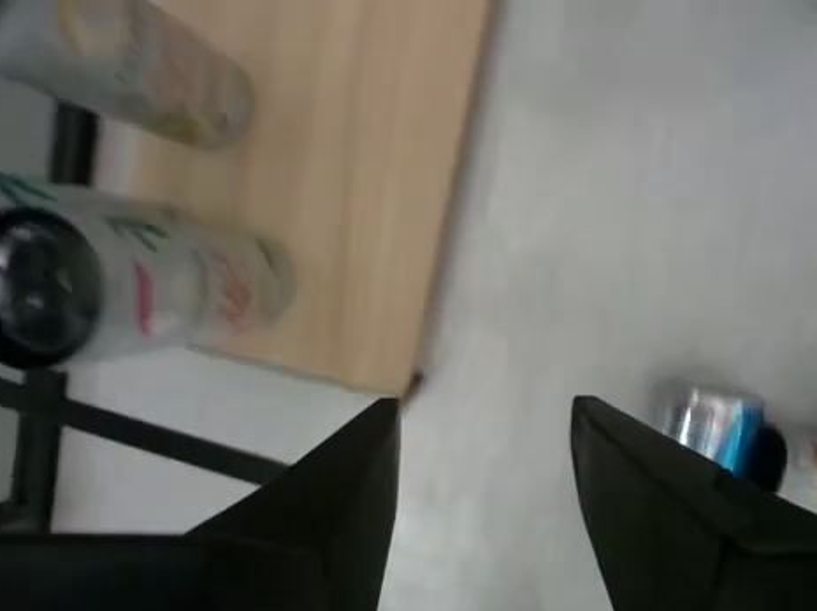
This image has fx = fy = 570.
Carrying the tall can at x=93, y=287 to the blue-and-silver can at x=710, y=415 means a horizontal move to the right in the frame.
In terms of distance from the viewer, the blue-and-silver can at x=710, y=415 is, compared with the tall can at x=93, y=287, farther.
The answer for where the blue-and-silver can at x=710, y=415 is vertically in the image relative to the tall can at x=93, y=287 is down.
